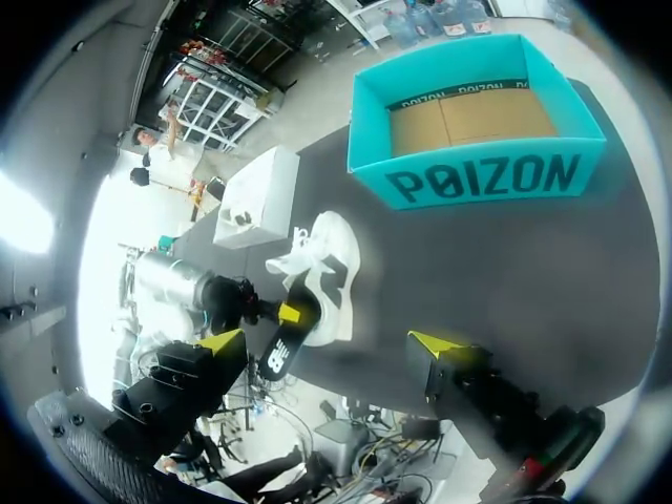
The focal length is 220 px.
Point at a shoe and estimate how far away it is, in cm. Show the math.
Position in the image: (330, 252)
Opposite edges: (304, 238), (352, 335)
Size in the image = sqrt((352 - 304)**2 + (335 - 238)**2) = 108 px
Physical size ~ 22.4 cm
Depth = focal length * physical size / size in the image = 220 * 22.4 / 108 = 45.6 cm
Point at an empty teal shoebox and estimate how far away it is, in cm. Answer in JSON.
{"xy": [477, 180], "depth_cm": 25.8}
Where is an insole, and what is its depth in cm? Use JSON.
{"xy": [281, 352], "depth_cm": 35.1}
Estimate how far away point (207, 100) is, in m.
2.461
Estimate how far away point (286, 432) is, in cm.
146.8
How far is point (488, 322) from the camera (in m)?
0.272
